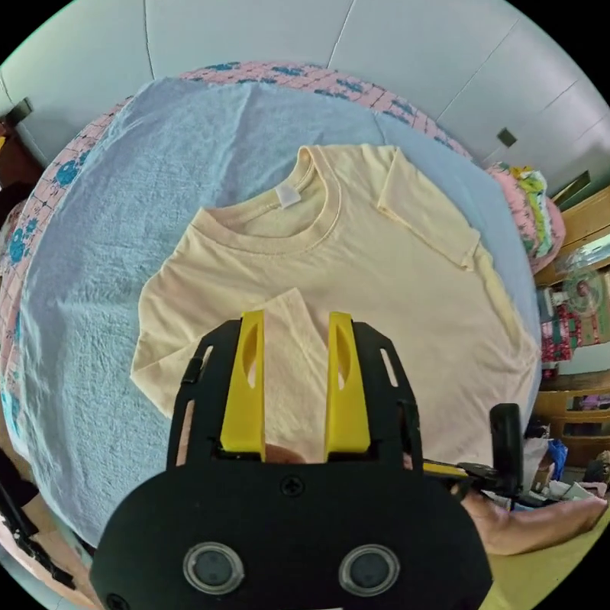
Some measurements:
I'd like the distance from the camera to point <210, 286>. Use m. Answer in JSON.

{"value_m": 0.22}

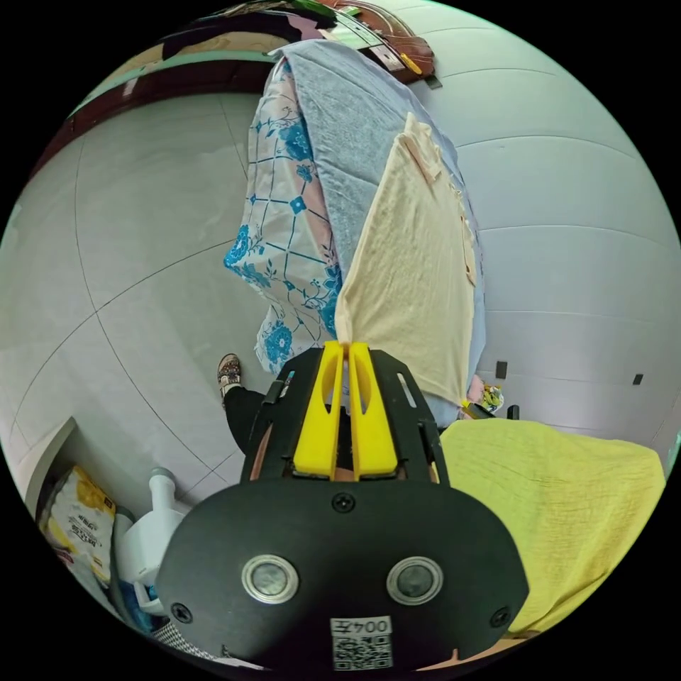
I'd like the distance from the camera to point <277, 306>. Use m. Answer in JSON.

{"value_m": 0.35}

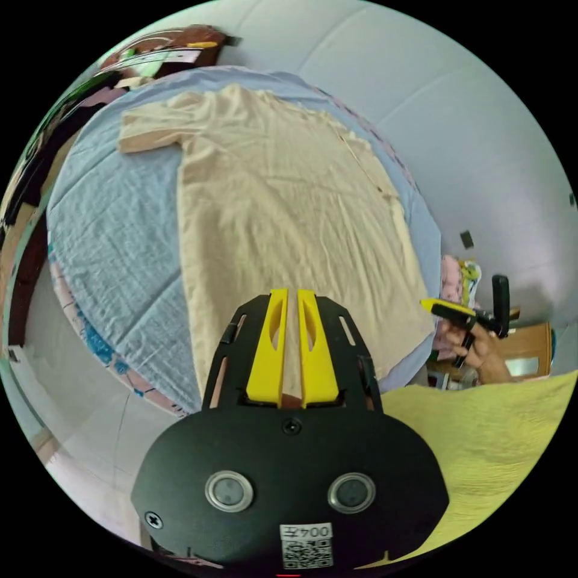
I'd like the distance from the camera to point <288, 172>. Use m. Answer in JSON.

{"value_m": 0.27}

